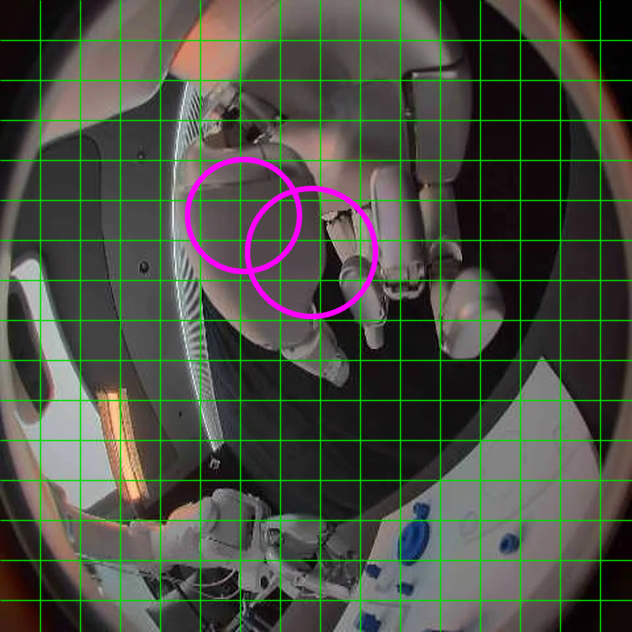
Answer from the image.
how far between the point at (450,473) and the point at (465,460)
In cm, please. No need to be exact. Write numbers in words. three centimetres
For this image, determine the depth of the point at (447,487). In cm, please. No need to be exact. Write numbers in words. seventeen centimetres
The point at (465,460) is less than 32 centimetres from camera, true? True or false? true
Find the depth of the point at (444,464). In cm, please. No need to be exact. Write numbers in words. twenty-two centimetres
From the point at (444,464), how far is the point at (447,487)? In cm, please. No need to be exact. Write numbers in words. six centimetres
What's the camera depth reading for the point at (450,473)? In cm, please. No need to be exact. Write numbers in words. eighteen centimetres
